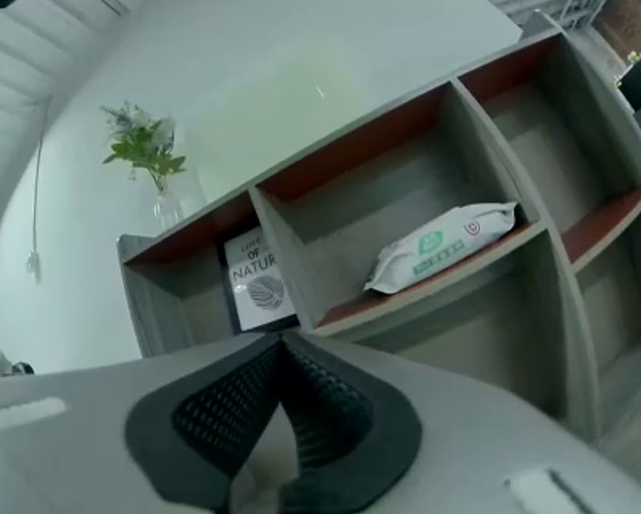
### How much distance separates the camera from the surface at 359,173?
40.8 centimeters

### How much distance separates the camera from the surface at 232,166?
47.0 centimeters

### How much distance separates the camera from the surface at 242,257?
43.6 centimeters

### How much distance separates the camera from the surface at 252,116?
46.0 centimeters

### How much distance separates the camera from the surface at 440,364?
38.2 centimeters

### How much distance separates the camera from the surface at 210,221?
36.0 centimeters

